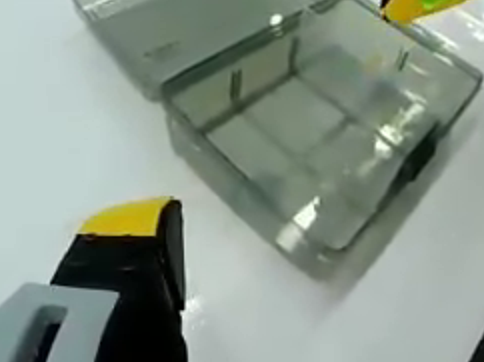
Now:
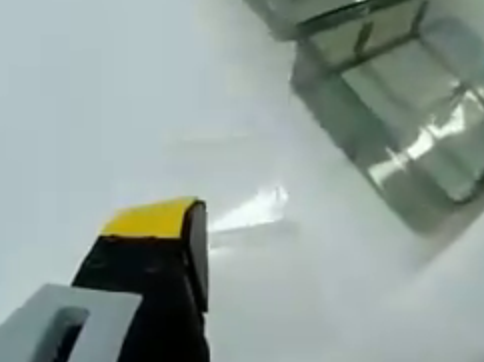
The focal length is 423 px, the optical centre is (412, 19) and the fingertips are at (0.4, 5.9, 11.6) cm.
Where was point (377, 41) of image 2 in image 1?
[253, 85]
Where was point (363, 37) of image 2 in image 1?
[235, 85]
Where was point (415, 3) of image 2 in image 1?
[286, 40]
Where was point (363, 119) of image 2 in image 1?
[235, 175]
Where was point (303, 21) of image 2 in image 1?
[167, 79]
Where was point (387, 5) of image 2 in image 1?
[254, 48]
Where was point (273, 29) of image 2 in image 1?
[145, 90]
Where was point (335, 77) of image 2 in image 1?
[201, 137]
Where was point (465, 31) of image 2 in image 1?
[344, 60]
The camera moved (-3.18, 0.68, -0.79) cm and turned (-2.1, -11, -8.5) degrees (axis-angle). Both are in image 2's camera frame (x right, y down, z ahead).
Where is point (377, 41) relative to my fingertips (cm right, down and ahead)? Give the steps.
In image 1: (253, 85)
Lens distortion: too large to triangulate
Depth by eye ~ 26.6 cm
Right of the camera = (x - centre x) * depth / focal length = (377 - 412) * 26.6 / 423 = -2.2 cm
Down from the camera = (y - centre y) * depth / focal length = (41 - 19) * 26.6 / 423 = 1.4 cm
From the fingertips = (right, down, depth) - fingertips = (-2.2, 1.4, 26.6) - (0.4, 5.9, 11.6) = (-2.6, -4.5, 15.0) cm
Between the fingers? no
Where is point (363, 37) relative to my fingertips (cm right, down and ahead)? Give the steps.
In image 1: (235, 85)
Lens distortion: too large to triangulate
Depth by eye ~ 25.2 cm
Right of the camera = (x - centre x) * depth / focal length = (363 - 412) * 25.2 / 423 = -2.9 cm
Down from the camera = (y - centre y) * depth / focal length = (37 - 19) * 25.2 / 423 = 1.1 cm
From the fingertips = (right, down, depth) - fingertips = (-2.9, 1.1, 25.2) - (0.4, 5.9, 11.6) = (-3.3, -4.8, 13.6) cm
Between the fingers? no
